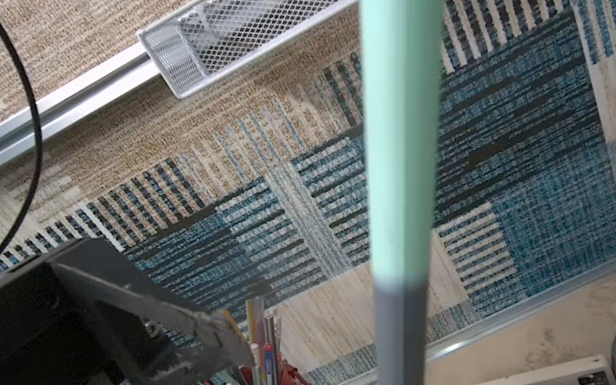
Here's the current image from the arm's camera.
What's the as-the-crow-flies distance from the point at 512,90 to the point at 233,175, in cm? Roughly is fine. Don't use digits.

Thirty-one centimetres.

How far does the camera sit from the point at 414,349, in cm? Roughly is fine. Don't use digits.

Seven centimetres.

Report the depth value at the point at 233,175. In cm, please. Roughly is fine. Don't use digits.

Fifty-two centimetres.

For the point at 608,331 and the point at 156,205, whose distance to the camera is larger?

The point at 156,205.

